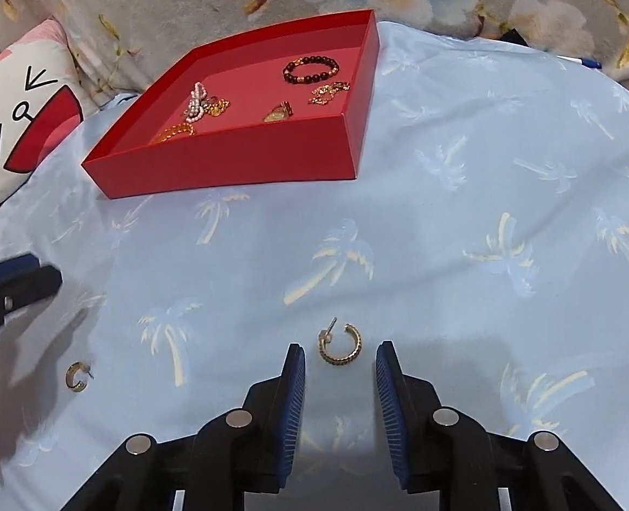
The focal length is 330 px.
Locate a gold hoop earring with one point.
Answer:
[340, 345]

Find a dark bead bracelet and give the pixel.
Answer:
[310, 70]

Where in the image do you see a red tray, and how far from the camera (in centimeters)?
(228, 171), 22.2 centimeters

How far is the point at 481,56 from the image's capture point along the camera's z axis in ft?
0.903

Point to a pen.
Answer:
[583, 62]

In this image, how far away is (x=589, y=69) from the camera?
0.239 m

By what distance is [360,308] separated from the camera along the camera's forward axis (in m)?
0.147

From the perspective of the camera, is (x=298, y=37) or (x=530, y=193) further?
(x=298, y=37)

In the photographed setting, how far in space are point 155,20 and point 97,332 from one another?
0.510 meters

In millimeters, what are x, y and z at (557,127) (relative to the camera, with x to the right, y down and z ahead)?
(198, -111, 209)

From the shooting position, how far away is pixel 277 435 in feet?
0.240

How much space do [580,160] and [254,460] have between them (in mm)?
277

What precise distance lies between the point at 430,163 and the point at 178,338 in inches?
7.30

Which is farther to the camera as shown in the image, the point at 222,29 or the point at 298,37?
the point at 222,29

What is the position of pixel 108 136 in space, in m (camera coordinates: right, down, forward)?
(-0.203, -0.117, 0.269)

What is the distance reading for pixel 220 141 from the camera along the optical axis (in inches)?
7.87

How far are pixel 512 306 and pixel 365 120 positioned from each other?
174 millimetres

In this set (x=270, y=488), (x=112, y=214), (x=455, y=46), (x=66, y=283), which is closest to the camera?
(x=270, y=488)

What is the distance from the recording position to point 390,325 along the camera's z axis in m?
0.138

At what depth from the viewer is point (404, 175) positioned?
205 millimetres

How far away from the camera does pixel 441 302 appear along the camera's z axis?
0.140 m

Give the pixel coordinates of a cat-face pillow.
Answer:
(6,124)
